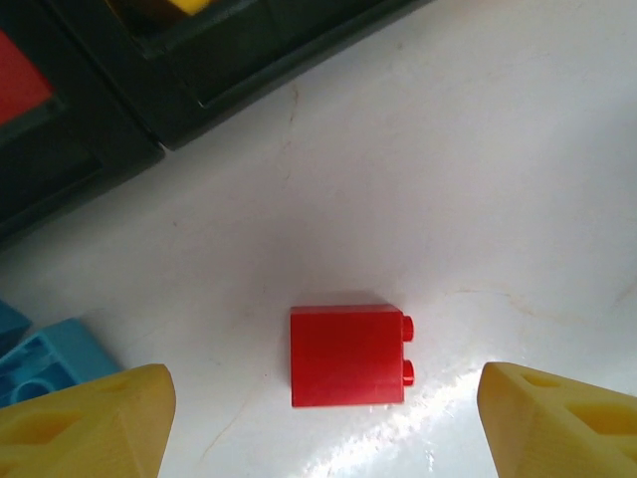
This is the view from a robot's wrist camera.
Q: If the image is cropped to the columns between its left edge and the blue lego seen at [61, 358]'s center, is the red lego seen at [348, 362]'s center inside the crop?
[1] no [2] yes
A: [1] no
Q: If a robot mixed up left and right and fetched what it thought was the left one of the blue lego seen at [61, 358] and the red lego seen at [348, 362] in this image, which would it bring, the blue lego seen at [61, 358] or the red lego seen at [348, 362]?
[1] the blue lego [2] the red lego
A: [2] the red lego
